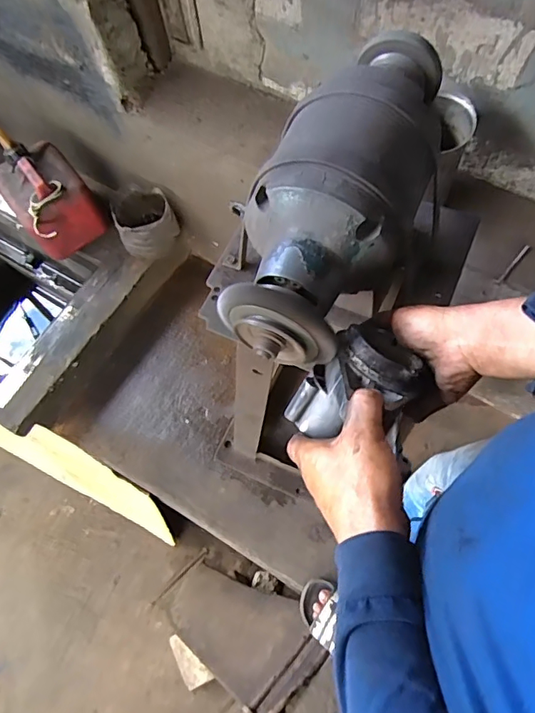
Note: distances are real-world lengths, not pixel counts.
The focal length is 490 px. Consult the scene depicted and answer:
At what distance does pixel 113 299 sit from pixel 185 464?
509 mm

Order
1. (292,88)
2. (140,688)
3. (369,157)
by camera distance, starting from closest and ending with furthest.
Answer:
(369,157)
(292,88)
(140,688)

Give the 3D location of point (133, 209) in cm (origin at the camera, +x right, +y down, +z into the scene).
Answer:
(-39.9, -43.5, 144.3)

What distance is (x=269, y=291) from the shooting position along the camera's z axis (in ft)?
1.402

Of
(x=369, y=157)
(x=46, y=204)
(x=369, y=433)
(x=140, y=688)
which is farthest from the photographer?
(x=140, y=688)

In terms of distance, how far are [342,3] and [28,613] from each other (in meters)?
2.205

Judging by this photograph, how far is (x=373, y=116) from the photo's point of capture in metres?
0.449

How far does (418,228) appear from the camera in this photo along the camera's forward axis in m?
0.691

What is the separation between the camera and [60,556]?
6.452ft

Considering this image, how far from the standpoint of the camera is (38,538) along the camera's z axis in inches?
78.11

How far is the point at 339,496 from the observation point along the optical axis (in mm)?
356

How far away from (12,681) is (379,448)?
6.997 ft

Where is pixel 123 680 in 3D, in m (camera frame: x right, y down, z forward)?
(-0.543, 1.218, 1.829)

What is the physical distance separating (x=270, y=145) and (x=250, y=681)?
4.178 ft

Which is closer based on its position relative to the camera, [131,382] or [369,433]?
[369,433]

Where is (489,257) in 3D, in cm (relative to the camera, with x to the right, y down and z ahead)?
(43.2, -19.4, 94.7)

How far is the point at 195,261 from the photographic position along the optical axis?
1561 millimetres

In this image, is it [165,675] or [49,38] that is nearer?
[49,38]

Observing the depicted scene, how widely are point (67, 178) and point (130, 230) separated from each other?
229 mm

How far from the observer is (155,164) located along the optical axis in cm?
128.0

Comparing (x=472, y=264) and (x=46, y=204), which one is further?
(x=46, y=204)

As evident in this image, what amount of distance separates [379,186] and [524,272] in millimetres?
607

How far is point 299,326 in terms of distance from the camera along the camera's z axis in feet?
1.382
